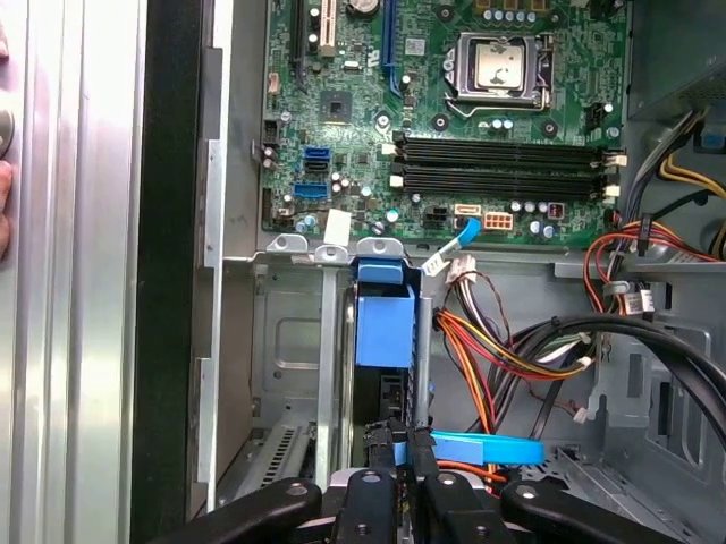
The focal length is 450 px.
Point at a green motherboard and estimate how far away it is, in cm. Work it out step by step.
Pixel: (420, 116)
Opposite edges: (264, 114), (620, 124)
Apparent size = sqrt((620 - 264)^2 + (124 - 114)^2) = 356 px
Real size: about 24.4 cm
Distance = focal length * real size / apparent size = 450 * 24.4 / 356 = 30.8 cm
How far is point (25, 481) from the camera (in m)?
0.32
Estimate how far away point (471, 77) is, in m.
0.30
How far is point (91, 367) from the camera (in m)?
0.32
